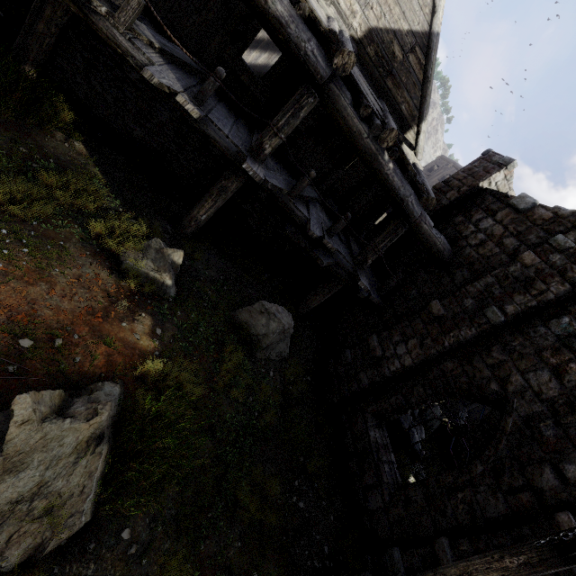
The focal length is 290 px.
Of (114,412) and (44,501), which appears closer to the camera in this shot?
(44,501)

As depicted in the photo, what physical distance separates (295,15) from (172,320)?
5.89 metres

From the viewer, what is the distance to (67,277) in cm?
430

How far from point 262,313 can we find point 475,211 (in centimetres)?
763

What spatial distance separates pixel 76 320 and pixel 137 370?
1081 millimetres

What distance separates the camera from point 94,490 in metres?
3.07

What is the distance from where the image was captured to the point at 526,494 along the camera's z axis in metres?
5.11

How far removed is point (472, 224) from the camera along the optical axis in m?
8.97

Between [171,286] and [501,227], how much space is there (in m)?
8.97

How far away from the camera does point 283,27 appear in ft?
16.7

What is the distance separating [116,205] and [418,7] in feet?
27.8

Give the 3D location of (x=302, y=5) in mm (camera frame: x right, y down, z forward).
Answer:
(263, -4998, 5102)

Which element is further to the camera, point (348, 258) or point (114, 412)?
point (348, 258)

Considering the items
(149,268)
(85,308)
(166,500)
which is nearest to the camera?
(166,500)

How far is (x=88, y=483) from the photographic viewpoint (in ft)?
9.95

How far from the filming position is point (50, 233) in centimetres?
464

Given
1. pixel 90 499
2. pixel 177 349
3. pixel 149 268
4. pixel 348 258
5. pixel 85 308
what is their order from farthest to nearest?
pixel 348 258 > pixel 149 268 > pixel 177 349 > pixel 85 308 > pixel 90 499

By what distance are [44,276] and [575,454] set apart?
8957 millimetres

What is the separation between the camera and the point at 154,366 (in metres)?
4.40

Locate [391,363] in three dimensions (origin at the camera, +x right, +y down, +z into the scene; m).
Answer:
(2.81, 2.05, 7.87)

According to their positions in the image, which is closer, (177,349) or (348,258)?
(177,349)

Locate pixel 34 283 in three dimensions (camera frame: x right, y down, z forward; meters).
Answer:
(-3.46, -0.07, 3.94)

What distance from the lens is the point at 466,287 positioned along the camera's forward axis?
24.9 feet
